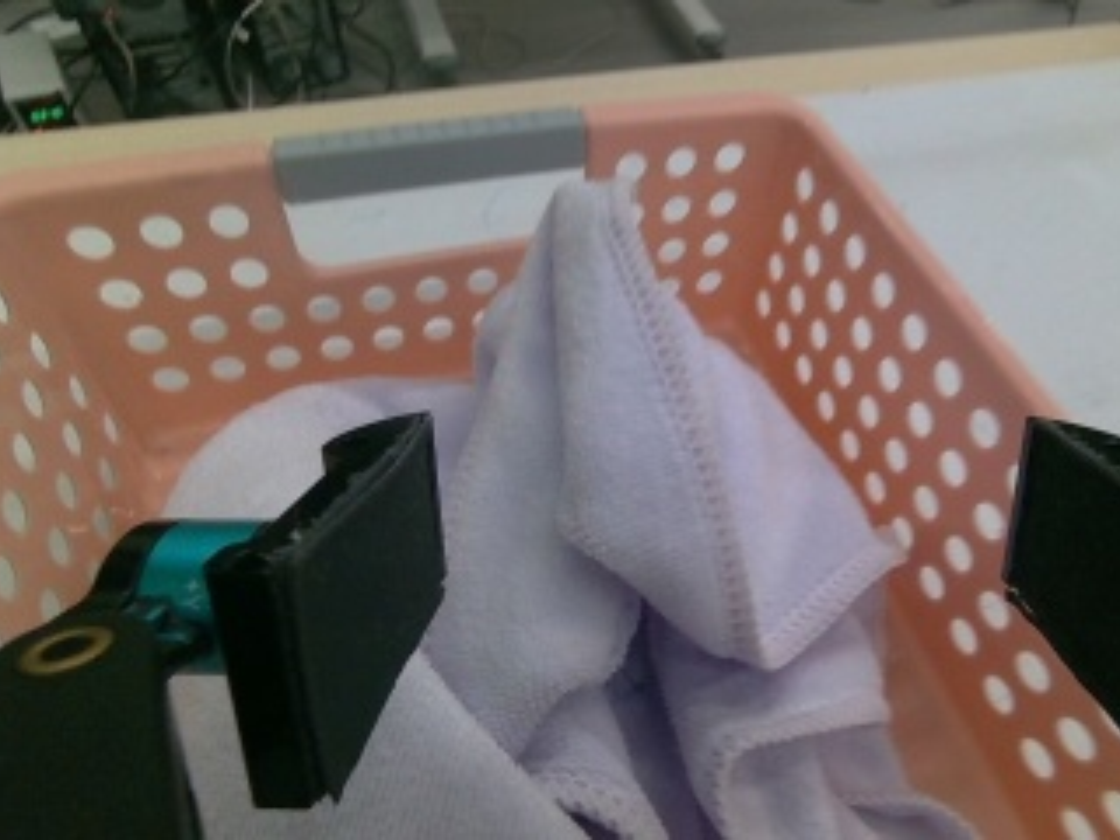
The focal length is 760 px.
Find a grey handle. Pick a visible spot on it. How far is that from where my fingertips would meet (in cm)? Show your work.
Where the fingertips would meet: pixel (716, 470), depth: about 11.4 cm
Grey handle: pixel (432, 148), depth: about 19.1 cm
Forward = object depth - fingertip depth = 19.1 - 11.4 = 7.7 cm
Right of the fingertips: about -6.5 cm
Down from the fingertips: about -7.6 cm
Total distance = sqrt(forward^2 + right^2 + down^2) = sqrt(7.7^2 + (-6.5)^2 + (-7.6)^2) = 12.6 cm
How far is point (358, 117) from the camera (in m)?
0.38
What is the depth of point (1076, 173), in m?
0.36
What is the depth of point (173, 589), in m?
0.07
